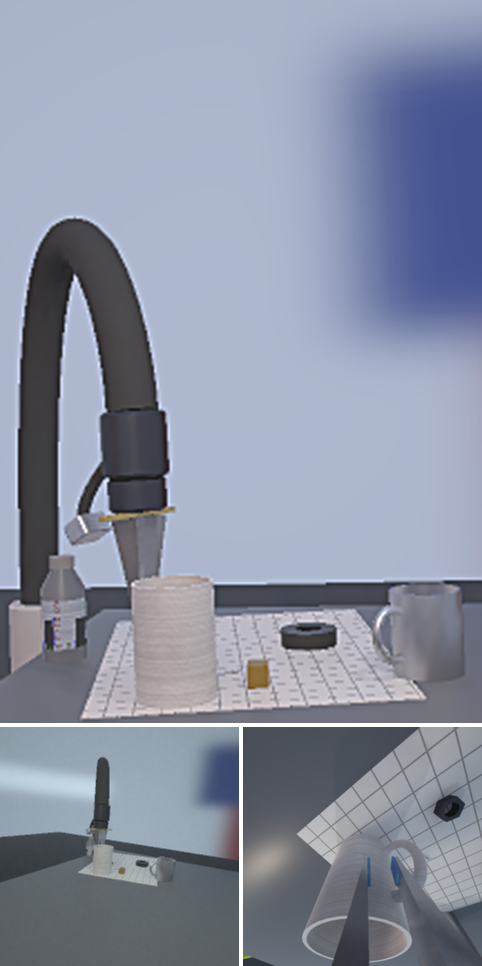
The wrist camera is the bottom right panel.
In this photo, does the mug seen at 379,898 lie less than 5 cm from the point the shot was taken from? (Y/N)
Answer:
N
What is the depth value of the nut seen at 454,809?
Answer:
It's about 13.6 cm away.
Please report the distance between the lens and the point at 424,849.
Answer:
Roughly 17.4 cm from the viewpoint.
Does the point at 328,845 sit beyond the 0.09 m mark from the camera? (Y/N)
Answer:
Y
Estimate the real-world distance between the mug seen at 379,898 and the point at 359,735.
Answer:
I'd say 15.0 cm.
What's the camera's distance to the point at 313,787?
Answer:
About 13.9 cm from the camera.
